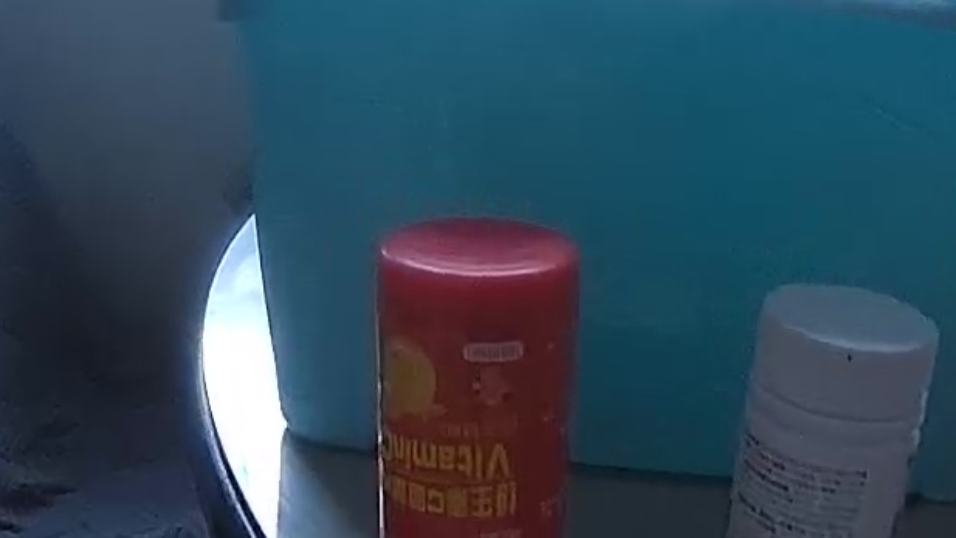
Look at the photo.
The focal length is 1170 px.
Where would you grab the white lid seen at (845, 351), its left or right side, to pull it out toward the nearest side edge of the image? right
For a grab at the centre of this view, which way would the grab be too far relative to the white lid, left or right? left
